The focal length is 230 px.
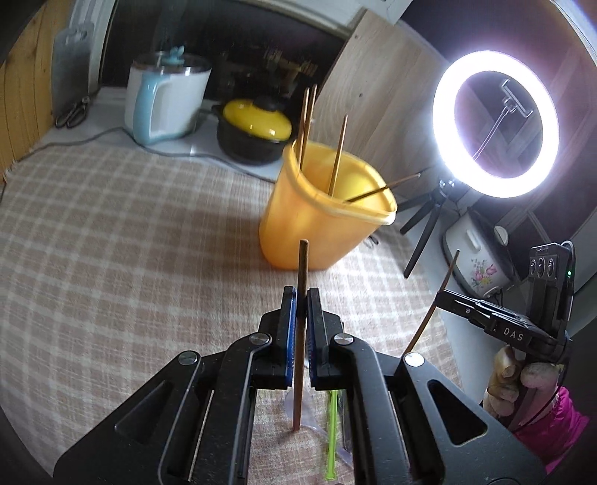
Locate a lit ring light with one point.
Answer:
(496,123)

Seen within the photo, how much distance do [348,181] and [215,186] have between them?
0.212 m

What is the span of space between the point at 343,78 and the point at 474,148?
1.015 ft

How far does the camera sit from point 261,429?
17.2cm

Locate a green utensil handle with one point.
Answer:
(330, 440)

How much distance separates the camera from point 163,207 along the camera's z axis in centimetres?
28.4

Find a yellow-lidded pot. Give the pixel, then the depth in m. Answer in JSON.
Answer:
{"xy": [256, 131], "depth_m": 0.369}

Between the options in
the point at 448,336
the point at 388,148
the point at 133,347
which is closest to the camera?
the point at 133,347

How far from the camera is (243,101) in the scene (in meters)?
0.385

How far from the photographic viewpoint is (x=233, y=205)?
347 millimetres

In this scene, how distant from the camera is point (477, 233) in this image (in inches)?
18.64

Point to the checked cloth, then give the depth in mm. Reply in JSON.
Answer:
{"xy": [131, 243], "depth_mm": 230}

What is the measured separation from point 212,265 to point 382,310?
27.1 centimetres

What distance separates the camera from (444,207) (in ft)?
2.983

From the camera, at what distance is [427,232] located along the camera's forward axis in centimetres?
39.4

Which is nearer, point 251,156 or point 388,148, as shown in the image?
point 251,156

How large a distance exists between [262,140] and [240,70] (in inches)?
10.74

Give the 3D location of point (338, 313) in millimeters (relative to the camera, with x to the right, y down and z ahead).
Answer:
(56, 110, 311)

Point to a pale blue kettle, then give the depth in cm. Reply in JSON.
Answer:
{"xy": [164, 101], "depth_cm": 29.4}

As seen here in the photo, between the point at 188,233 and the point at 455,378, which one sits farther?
the point at 455,378

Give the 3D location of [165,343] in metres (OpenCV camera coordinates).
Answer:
(-0.138, 0.110, 0.188)

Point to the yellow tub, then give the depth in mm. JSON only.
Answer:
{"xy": [317, 231], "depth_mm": 248}

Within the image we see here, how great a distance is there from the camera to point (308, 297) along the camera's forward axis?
0.111 metres
